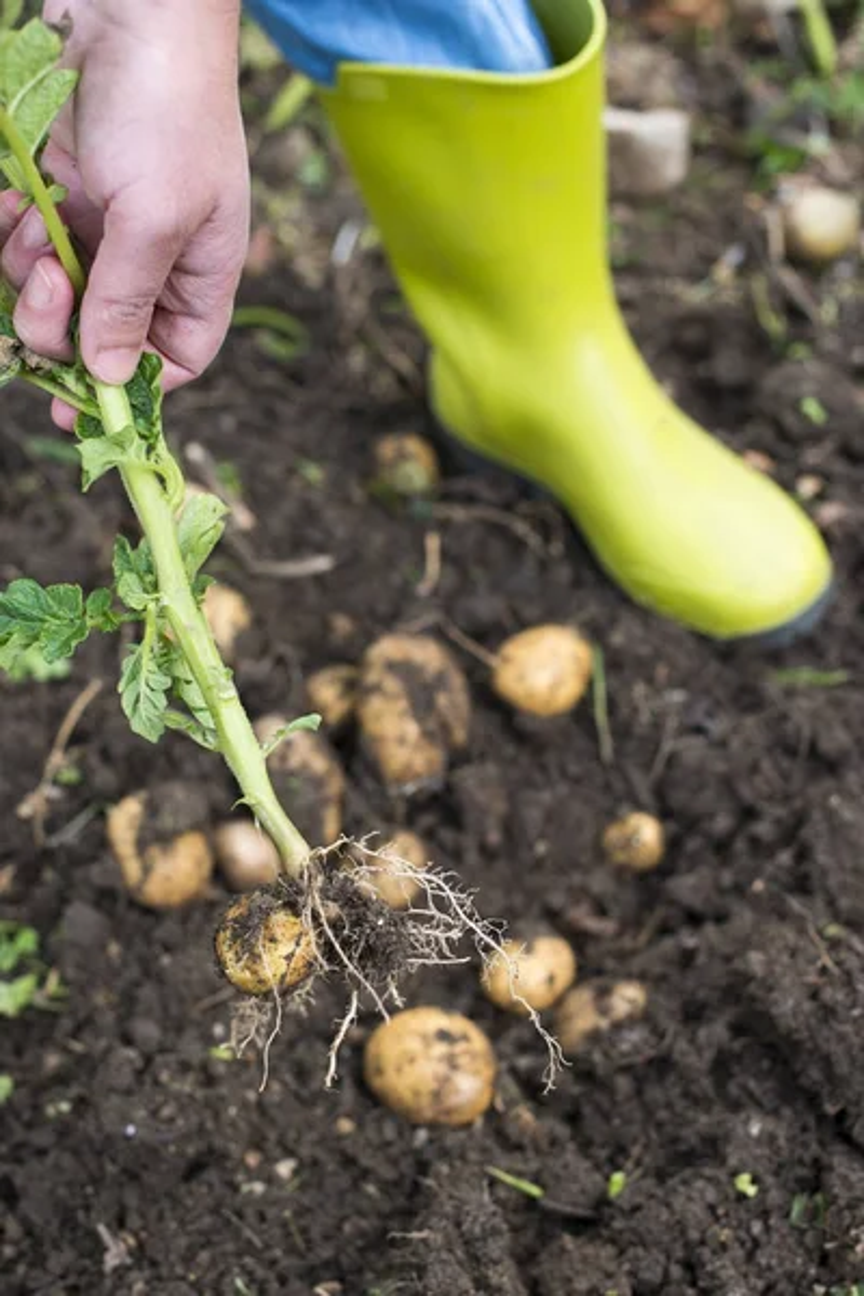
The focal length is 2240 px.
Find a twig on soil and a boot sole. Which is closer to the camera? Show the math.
Twig on soil: pixel (55, 765), depth ≈ 126.2 cm
Boot sole: pixel (536, 491), depth ≈ 141.3 cm
Compare the depths: 126.2 < 141.3
Closer: twig on soil
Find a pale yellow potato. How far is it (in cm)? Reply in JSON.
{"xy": [430, 1068], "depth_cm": 111.5}
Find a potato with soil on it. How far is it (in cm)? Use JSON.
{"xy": [413, 709], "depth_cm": 124.6}
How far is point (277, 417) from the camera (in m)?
1.46
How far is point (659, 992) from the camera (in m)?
1.17
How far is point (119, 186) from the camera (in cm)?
96.8
